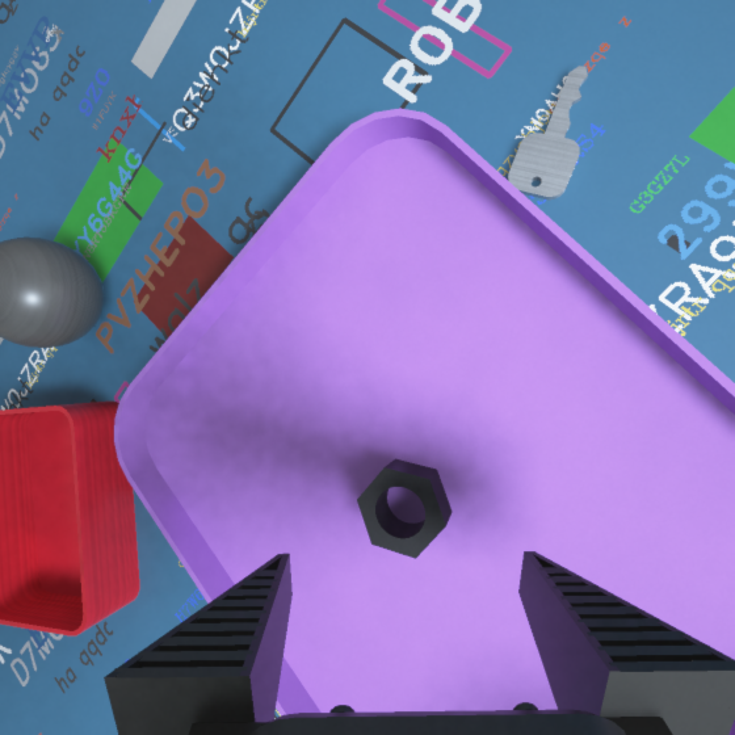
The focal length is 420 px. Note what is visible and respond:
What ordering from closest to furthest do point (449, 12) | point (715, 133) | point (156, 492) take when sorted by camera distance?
point (715, 133) < point (449, 12) < point (156, 492)

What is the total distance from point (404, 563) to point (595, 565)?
0.075 m

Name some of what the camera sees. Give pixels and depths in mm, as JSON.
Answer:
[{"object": "nut", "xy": [390, 524], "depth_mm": 176}, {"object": "tray", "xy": [457, 382], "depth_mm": 176}, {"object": "key", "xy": [550, 148], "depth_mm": 164}, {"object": "ball", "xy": [46, 293], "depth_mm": 201}]

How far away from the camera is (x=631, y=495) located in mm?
156

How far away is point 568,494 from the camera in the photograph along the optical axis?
6.40 inches

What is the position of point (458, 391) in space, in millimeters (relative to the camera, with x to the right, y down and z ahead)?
(38, 10, 176)

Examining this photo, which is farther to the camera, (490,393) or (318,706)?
(318,706)

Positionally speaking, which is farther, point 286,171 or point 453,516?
point 286,171

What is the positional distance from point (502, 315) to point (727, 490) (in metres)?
0.097

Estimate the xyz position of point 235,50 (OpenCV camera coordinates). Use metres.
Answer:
(-0.067, -0.161, 0.215)

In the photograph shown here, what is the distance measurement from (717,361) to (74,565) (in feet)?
1.100

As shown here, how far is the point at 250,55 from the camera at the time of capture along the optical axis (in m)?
0.212

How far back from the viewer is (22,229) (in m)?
0.268

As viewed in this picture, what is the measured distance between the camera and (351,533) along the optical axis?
192mm

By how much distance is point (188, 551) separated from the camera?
207mm

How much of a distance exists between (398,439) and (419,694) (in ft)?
0.361

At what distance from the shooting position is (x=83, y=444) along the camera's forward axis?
0.702 ft

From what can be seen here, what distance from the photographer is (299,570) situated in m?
0.201
